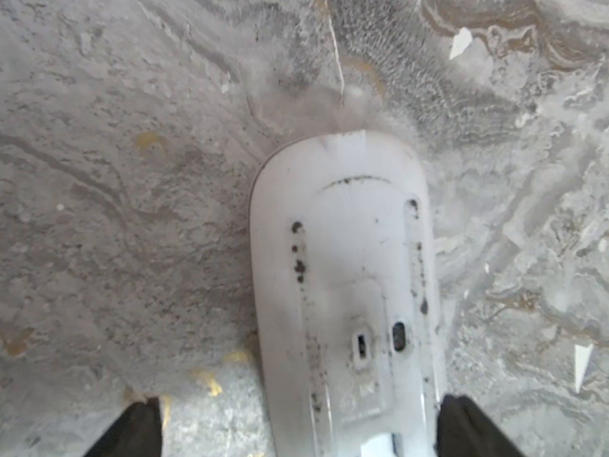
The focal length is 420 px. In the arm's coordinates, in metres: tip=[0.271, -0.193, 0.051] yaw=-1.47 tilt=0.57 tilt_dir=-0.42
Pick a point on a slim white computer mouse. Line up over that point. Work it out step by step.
Slim white computer mouse: pixel (346, 311)
Going straight down, the gripper lands at: (278, 377)
Gap right in the picture ≈ 0.017 m
Gap up in the picture ≈ 0.016 m
Picture right, in the arm's axes = (cos(yaw), sin(yaw)) = (cos(-1.47), sin(-1.47)) = (0.101, -0.995)
Picture up, in the arm's axes = (-sin(yaw), cos(yaw)) = (0.995, 0.101)
Move = gap right * picture right + gap up * picture up = 0.017 * (0.101, -0.995) + 0.016 * (0.995, 0.101) = (0.018, -0.015) m
Goal = tip + move = (0.271, -0.193) + (0.018, -0.015) = (0.289, -0.208) m
Distance to move = sqrt(0.018^2 + (-0.015)^2) = 0.023 m
Lined up already (within 0.02 m)? 0.023 >= 0.02, so no
